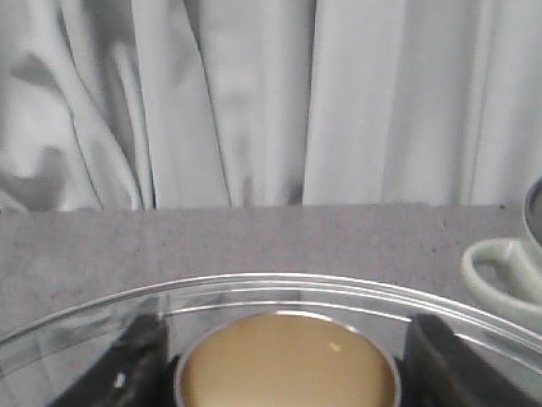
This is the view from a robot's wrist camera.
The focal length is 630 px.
<question>What's the distance from my viewpoint to the spot at 28,14?
1) 60.9 cm
2) 101.7 cm</question>
<answer>1</answer>
<question>Let me know whether the spot at 278,110 is farther from the camera than 100 cm.
1) No
2) Yes</question>
<answer>1</answer>
<question>Estimate the distance from the camera to the spot at 167,297.
1) 51.7 cm
2) 10.9 cm
3) 112.9 cm
4) 23.7 cm</question>
<answer>4</answer>
<question>is the spot at 35,350 closer than 39 cm to the camera
1) No
2) Yes</question>
<answer>2</answer>
<question>Depth reading at the spot at 7,64?
1) 119.2 cm
2) 62.6 cm
3) 32.8 cm</question>
<answer>2</answer>
<question>What's the range from the camera to the spot at 10,74?
1) 104.9 cm
2) 63.1 cm</question>
<answer>2</answer>
<question>Find the real distance, not the image one, between the spot at 167,297 and the spot at 10,74.
1) 100.0 cm
2) 47.8 cm</question>
<answer>2</answer>
<question>Depth reading at the spot at 197,227?
1) 28.9 cm
2) 61.6 cm
3) 131.0 cm
4) 13.6 cm</question>
<answer>2</answer>
